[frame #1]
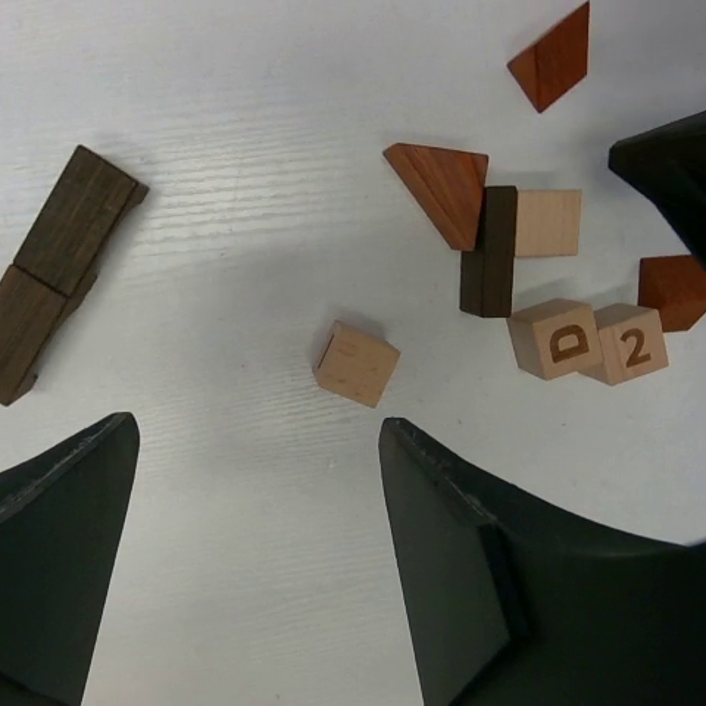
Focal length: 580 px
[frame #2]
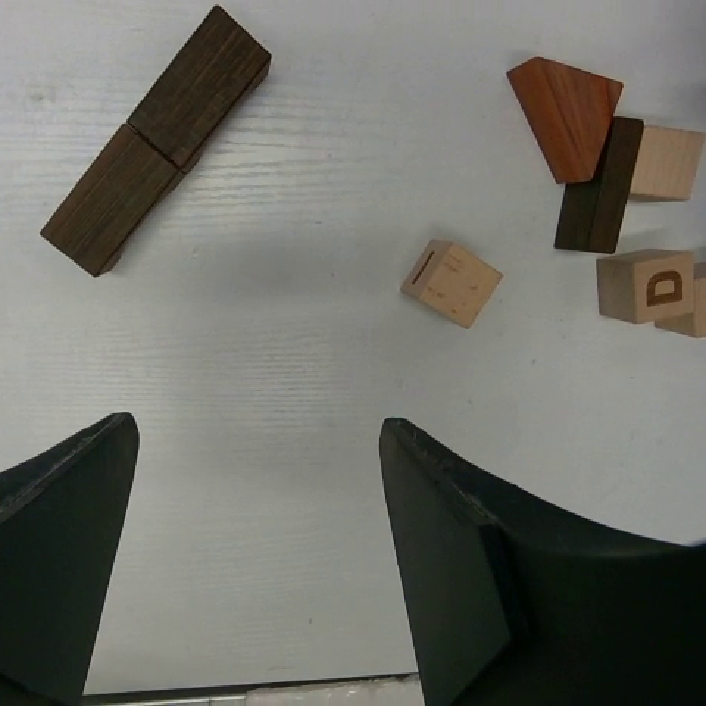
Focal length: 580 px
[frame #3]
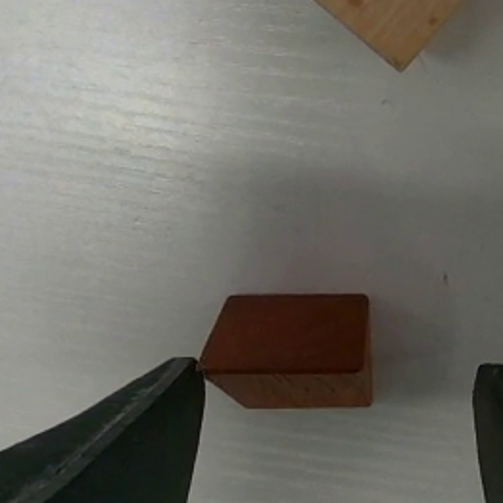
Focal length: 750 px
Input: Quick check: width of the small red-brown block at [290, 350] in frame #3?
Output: 1.2 in
